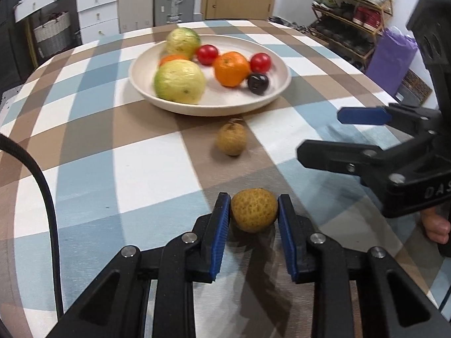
### In a swap of the green fruit at pixel (179, 82) and the small round brown-speckled fruit at pixel (254, 207), is the green fruit at pixel (179, 82)'s trip across the image toward the left or right?
Right

### The arm must reach the green fruit at pixel (179, 82), starting from the small round brown-speckled fruit at pixel (254, 207); which direction across the image is that, right or left?
Left

### After applying np.flipud to the image, which would appear lower, the small round brown-speckled fruit at pixel (254, 207) or the green fruit at pixel (179, 82)?
The green fruit

### Would the red tomato at pixel (206, 53) take up more of the picture if it were relocated to the small round brown-speckled fruit at pixel (254, 207)'s position?
Yes

### Which of the small round brown-speckled fruit at pixel (254, 207) or the red tomato at pixel (206, 53) could the wrist camera touch with a longer straight move?
The red tomato

